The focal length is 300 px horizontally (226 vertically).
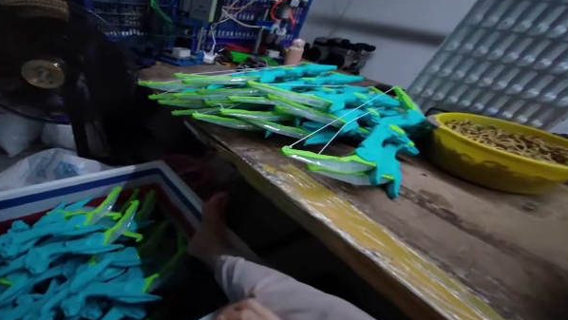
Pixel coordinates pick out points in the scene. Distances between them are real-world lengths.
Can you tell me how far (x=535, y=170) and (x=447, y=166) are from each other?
0.467ft

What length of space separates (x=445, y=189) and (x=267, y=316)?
2.016 ft

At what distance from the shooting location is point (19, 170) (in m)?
1.133

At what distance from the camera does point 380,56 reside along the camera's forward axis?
2.785 metres

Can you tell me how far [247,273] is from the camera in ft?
1.796

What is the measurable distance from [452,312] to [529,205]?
0.481 metres

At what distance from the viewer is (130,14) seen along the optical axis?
118.1 cm

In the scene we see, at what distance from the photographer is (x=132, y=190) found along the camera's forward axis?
941mm

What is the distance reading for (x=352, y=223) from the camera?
0.539 metres

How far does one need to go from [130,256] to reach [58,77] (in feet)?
2.336

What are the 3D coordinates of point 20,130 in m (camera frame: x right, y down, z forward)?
(-1.385, -0.203, 1.251)

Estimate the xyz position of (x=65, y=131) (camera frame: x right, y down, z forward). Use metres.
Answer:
(-1.104, -0.187, 1.260)

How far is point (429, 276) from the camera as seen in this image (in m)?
0.491

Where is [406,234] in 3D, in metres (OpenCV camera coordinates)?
(0.185, 0.161, 0.564)

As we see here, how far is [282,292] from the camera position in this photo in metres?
0.479

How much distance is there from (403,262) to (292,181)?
9.23 inches

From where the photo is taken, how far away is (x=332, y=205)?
0.578 meters
